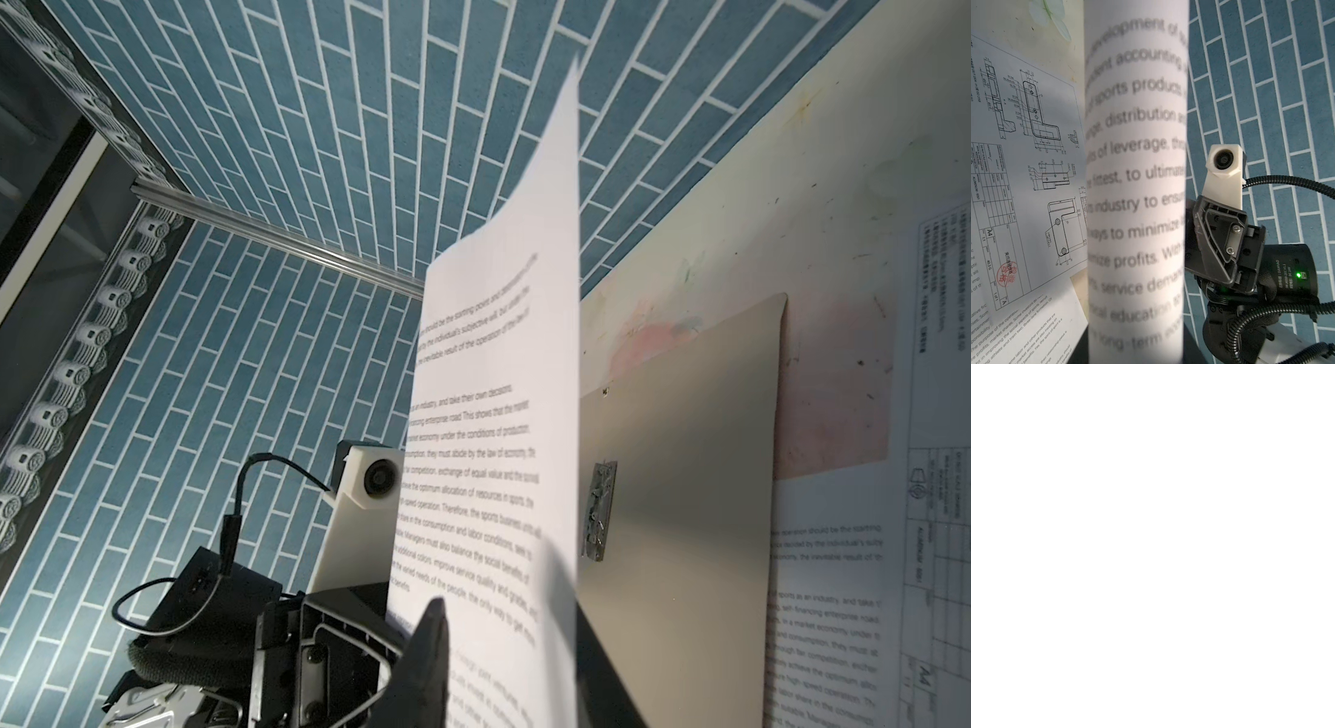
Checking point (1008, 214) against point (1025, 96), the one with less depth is point (1008, 214).
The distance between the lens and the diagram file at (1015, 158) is 0.232 m.
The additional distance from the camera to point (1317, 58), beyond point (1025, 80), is 0.186 m.
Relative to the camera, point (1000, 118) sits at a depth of 0.226 m.
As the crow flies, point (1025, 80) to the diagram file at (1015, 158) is 0.107 m.
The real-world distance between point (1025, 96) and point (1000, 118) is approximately 0.052 m.
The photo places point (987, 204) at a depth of 0.194 m.
